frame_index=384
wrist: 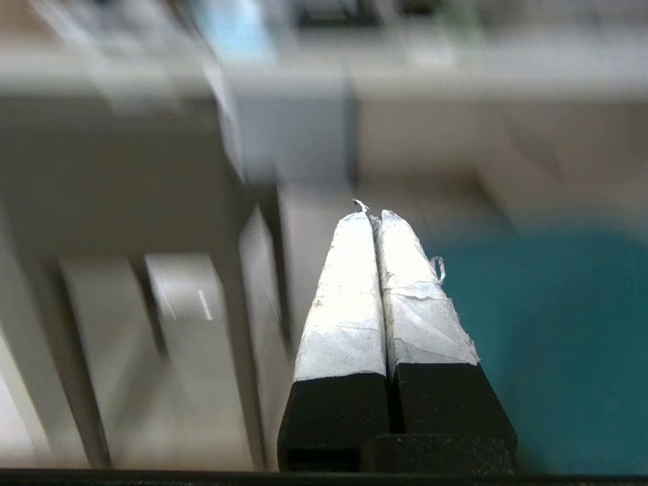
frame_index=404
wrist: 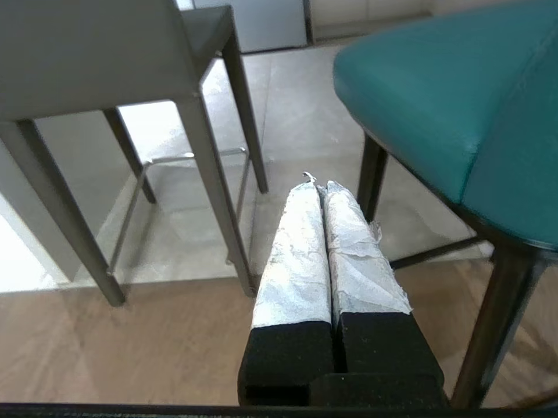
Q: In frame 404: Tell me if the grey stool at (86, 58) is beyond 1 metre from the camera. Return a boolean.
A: false
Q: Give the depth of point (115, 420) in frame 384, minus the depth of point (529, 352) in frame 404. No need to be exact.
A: 0.3 metres
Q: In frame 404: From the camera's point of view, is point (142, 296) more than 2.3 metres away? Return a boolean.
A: false
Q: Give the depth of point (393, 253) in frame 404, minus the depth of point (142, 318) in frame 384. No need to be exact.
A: -0.5 metres
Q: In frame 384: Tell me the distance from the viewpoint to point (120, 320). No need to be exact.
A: 1.4 metres
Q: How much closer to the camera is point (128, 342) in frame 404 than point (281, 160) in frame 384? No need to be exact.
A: 1.6 metres
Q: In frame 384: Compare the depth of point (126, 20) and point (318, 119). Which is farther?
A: point (318, 119)
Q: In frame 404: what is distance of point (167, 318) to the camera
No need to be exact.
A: 0.9 metres
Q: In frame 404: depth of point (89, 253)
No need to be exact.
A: 0.9 metres
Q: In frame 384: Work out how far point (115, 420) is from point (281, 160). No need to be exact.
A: 1.7 metres
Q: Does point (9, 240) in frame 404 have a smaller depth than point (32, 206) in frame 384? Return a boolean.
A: false
